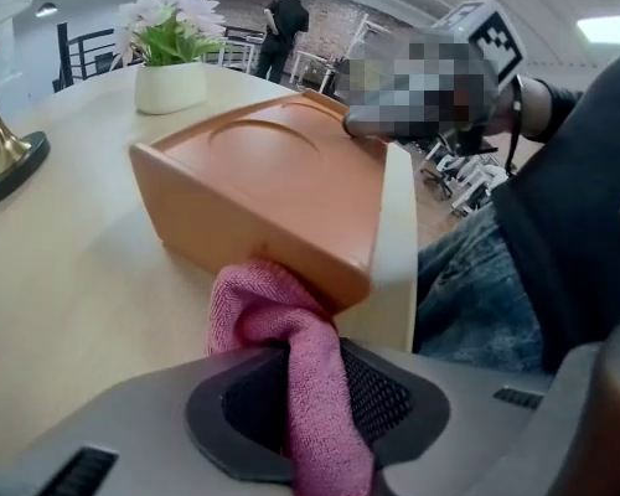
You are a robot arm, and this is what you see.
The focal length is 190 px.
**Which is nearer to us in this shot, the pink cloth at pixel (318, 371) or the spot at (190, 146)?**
The nearer one is the pink cloth at pixel (318, 371).

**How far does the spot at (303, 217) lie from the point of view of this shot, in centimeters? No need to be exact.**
About 10 centimeters.

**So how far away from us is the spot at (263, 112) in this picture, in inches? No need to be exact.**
Roughly 6 inches from the viewpoint.

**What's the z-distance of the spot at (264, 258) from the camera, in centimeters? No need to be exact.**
The depth is 11 centimeters.

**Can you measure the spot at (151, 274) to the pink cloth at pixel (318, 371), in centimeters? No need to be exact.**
About 13 centimeters apart.

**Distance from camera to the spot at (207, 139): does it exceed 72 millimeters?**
Yes.

